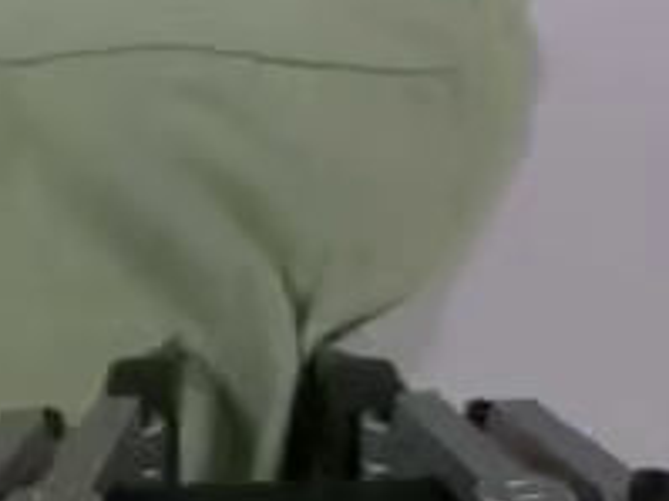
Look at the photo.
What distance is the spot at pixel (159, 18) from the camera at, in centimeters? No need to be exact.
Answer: 34
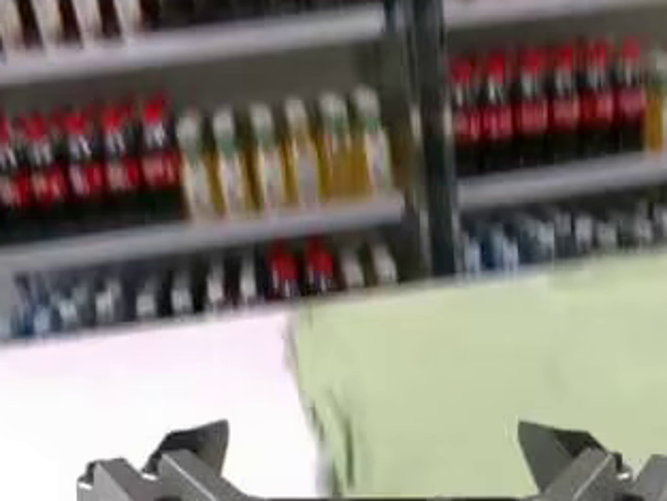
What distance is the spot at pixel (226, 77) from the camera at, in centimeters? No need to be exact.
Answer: 134
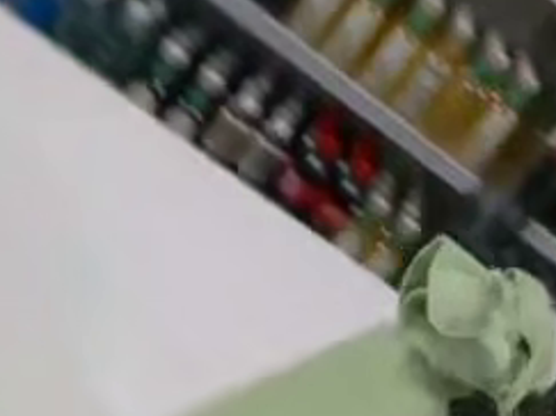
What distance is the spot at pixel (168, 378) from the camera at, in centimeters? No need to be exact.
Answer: 42
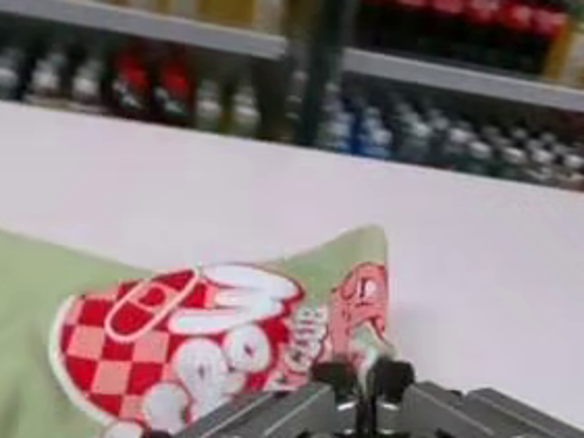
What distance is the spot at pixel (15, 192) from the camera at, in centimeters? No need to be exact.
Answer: 40
